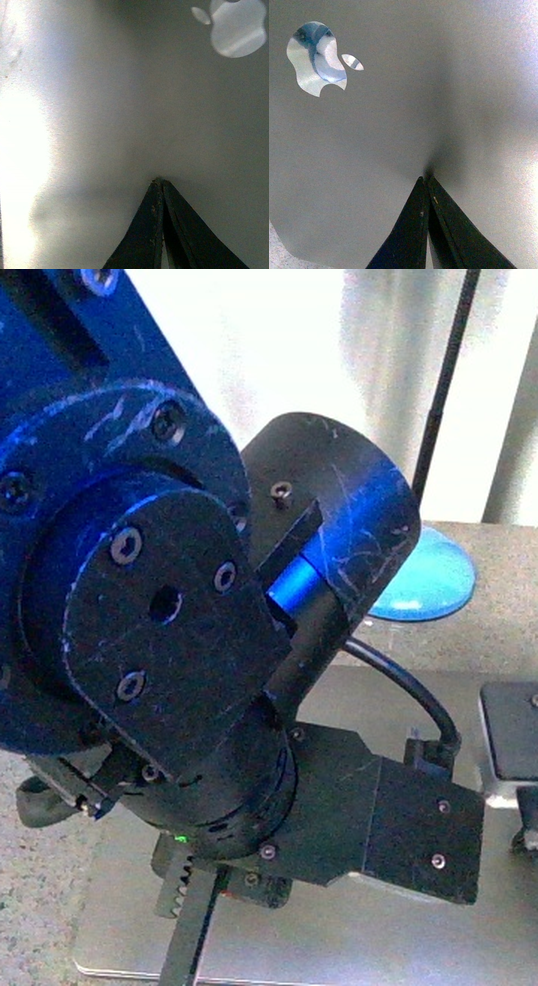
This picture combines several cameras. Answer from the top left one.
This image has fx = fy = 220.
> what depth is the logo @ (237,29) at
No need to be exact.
0.10 m
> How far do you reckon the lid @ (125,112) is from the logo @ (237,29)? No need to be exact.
0.07 m
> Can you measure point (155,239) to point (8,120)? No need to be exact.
0.08 m
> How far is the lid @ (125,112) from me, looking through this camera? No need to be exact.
0.10 m
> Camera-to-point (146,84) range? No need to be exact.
0.10 m
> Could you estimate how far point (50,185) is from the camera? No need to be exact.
0.10 m
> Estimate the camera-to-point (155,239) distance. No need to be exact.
0.06 m
